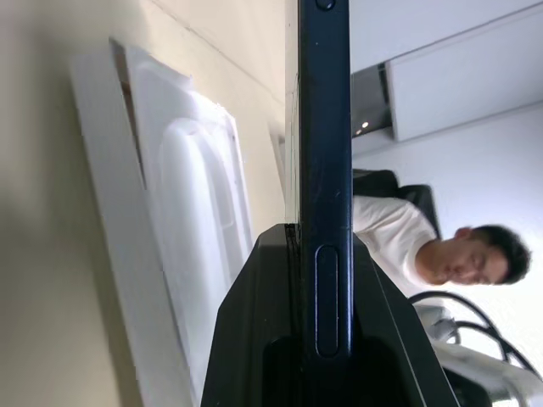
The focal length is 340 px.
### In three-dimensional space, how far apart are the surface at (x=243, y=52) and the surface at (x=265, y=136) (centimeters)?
8.9 centimeters

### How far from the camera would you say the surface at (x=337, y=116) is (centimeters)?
6.1 centimeters

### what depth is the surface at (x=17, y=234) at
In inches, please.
3.9 inches

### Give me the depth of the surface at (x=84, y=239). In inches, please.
4.7 inches

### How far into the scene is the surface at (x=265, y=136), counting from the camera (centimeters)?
35.0 centimeters

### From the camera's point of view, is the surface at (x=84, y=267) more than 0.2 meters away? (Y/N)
N

